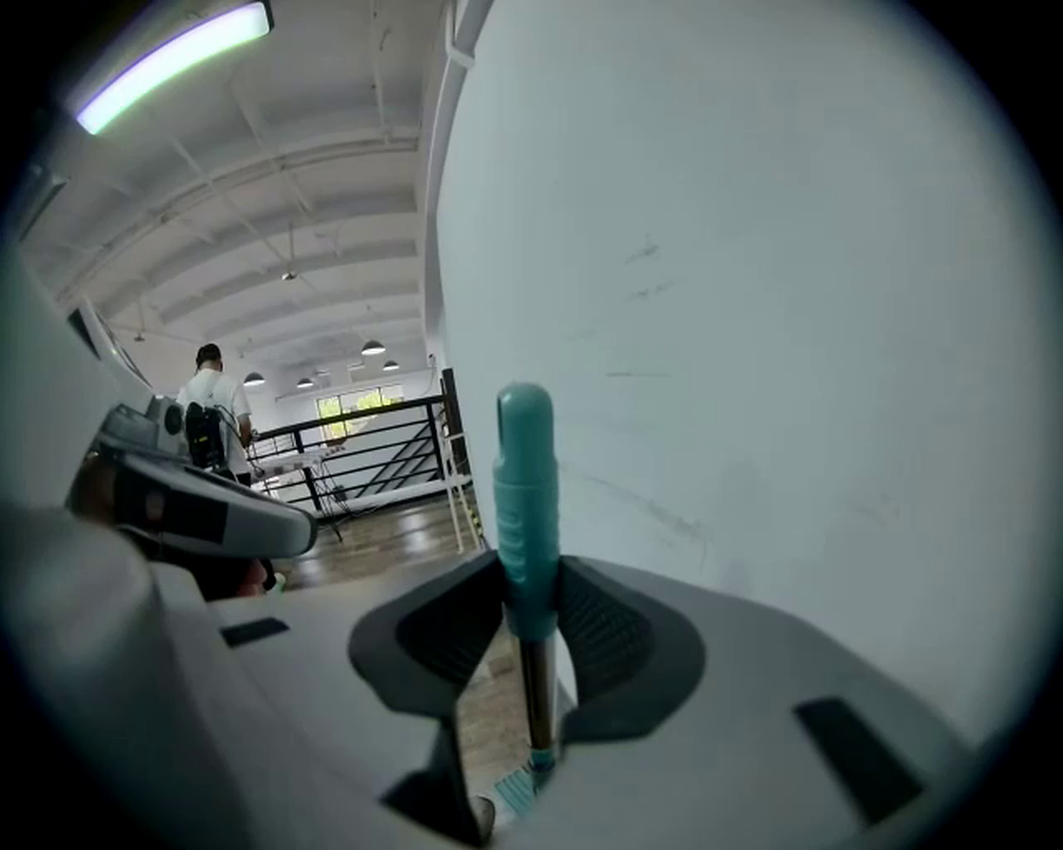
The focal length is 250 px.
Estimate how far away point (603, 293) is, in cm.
20.6
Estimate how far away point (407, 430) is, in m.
2.879
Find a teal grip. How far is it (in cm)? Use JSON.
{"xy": [525, 467], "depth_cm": 8.4}
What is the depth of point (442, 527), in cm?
193.0
